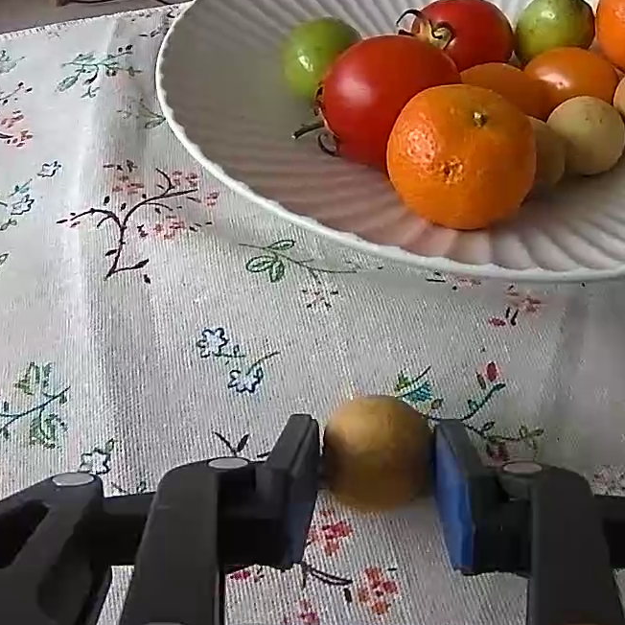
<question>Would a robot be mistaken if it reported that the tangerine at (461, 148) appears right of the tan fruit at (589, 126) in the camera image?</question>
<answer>Yes</answer>
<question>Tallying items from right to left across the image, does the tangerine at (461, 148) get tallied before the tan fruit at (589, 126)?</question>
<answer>No</answer>
